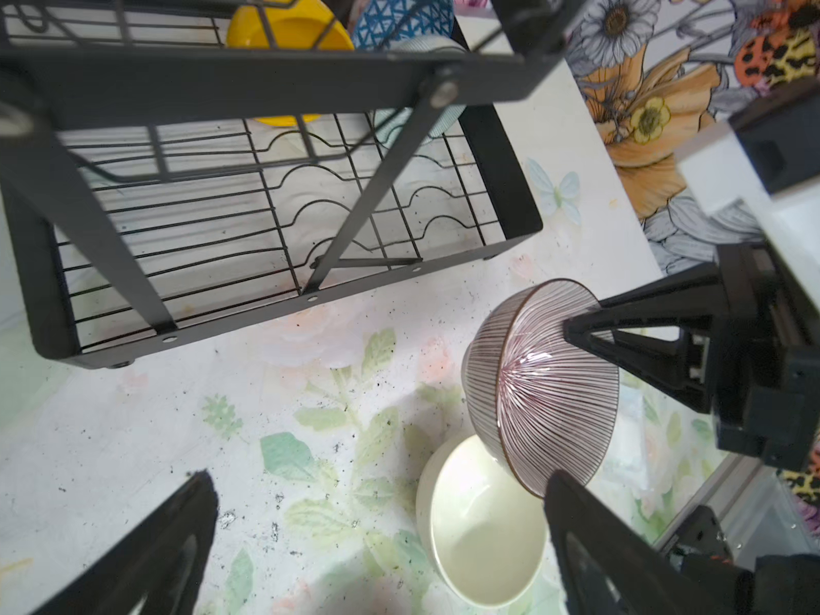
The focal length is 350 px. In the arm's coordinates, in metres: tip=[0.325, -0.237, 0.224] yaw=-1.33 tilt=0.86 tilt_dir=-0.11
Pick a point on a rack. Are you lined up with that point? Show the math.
Rack: at (191, 223)
Going straight down, the gripper lands at: (283, 447)
Offset right in the picture ≈ -0.090 m
Offset up in the picture ≈ 0.167 m
Picture right, in the arm's axes = (cos(yaw), sin(yaw)) = (cos(-1.33), sin(-1.33)) = (0.238, -0.971)
Picture up, in the arm's axes = (-sin(yaw), cos(yaw)) = (0.971, 0.238)
Move = offset right × picture right + offset up × picture up = -0.090 × (0.238, -0.971) + 0.167 × (0.971, 0.238) = (0.141, 0.127) m
New position = tip + move = (0.325, -0.237) + (0.141, 0.127) = (0.466, -0.110) m
Distance to move = √(0.141² + 0.127²) = 0.190 m
Lined up (within 0.02 m)? 0.190 ≥ 0.02, so no
